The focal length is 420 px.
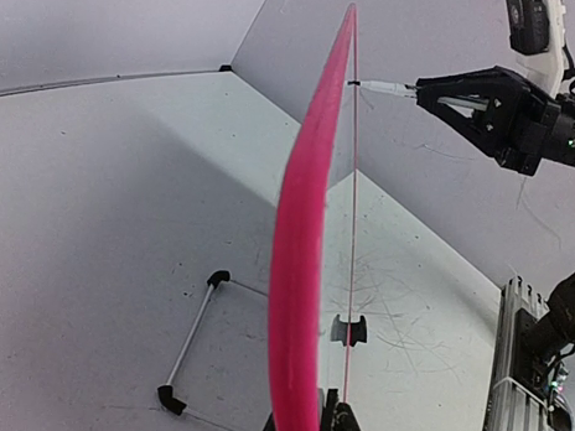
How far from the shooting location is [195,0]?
668 millimetres

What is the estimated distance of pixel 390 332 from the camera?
1.589 feet

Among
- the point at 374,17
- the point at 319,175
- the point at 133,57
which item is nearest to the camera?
the point at 319,175

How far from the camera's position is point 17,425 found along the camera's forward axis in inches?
8.65

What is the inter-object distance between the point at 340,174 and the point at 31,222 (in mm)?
521

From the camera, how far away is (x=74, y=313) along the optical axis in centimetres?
30.6

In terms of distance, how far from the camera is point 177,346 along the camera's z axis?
0.336 m

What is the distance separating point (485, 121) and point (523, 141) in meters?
0.038

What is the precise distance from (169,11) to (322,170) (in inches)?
27.56

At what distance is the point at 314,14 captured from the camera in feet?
2.559

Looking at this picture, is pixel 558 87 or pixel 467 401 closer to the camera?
pixel 558 87

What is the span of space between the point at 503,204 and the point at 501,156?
46.5cm

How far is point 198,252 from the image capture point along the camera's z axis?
432mm

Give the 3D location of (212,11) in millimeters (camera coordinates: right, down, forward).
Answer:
(-145, -381, 724)

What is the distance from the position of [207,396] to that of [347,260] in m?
0.292

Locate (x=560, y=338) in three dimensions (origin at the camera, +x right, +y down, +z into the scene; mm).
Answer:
(403, 188, 519)

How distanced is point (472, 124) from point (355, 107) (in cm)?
49.5

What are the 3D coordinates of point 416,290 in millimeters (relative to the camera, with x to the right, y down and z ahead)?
(186, 109, 583)

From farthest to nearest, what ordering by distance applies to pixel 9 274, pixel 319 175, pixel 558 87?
1. pixel 9 274
2. pixel 558 87
3. pixel 319 175

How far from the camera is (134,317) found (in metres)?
0.334

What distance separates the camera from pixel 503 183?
0.700 meters

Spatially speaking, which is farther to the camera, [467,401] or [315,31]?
[315,31]

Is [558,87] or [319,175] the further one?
[558,87]
